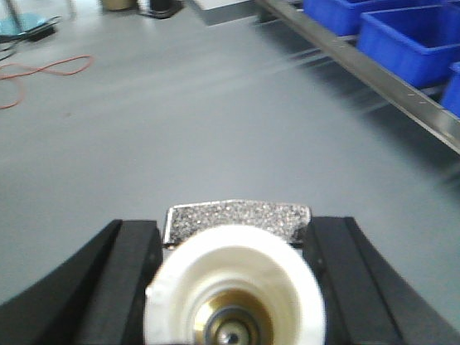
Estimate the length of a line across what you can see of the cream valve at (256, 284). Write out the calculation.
Actual size ≈ 4.6 cm
Edge pixels: (149, 284), (318, 284)
Size in pixels = 318 − 149 = 169 px
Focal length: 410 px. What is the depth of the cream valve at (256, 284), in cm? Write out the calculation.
Depth = focal length × actual size / size in pixels = 410 × 4.6 / 169 = 11.2 cm
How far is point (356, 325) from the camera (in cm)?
9.1
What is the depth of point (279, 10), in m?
2.123
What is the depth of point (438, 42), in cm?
178.6
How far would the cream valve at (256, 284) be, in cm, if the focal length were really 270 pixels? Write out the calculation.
Depth = focal length × actual size / size in pixels = 270 × 4.6 / 169 = 7.3 cm
